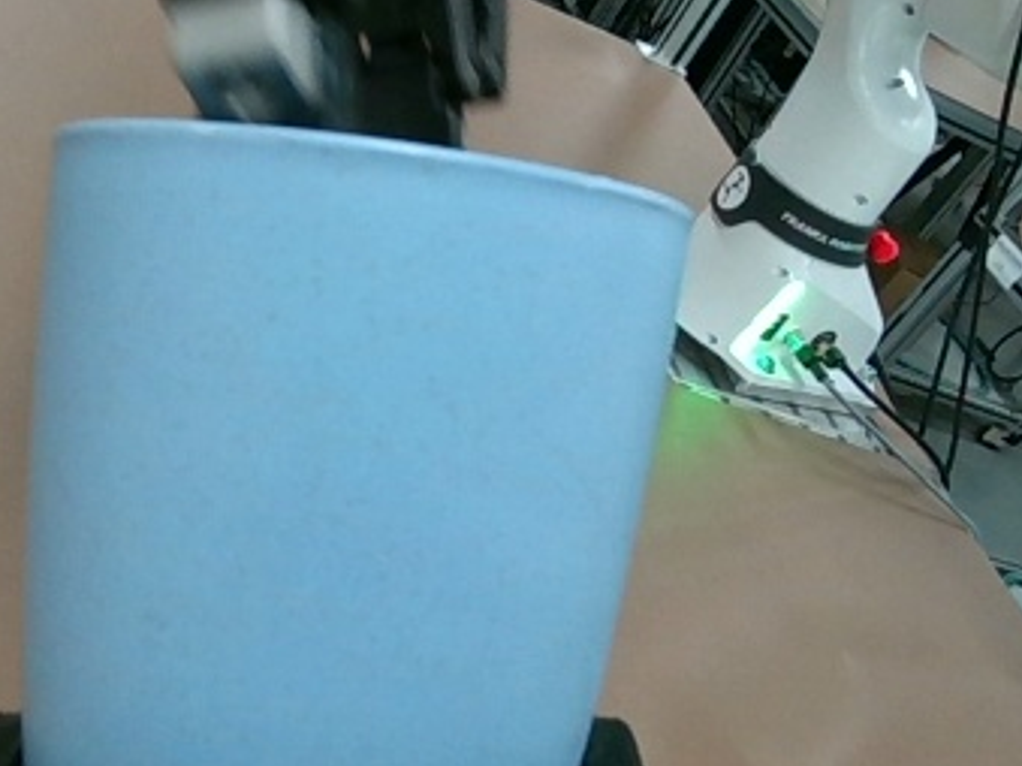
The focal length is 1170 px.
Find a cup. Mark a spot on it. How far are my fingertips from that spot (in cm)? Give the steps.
Where the fingertips would meet: pixel (306, 762), depth ≈ 16.4 cm
Cup: pixel (354, 369), depth ≈ 10.8 cm
Ahead = object depth − fingertip depth = 10.8 − 16.4 = -5.6 cm
Right of the fingertips ≈ 0.8 cm
Down from the fingertips ≈ -5.8 cm
Distance = √(ahead² + right² + down²) = √((-5.6)² + 0.8² + (-5.8)²) = 8.1 cm
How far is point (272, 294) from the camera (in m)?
0.107
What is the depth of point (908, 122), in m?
0.984
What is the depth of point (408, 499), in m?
0.111
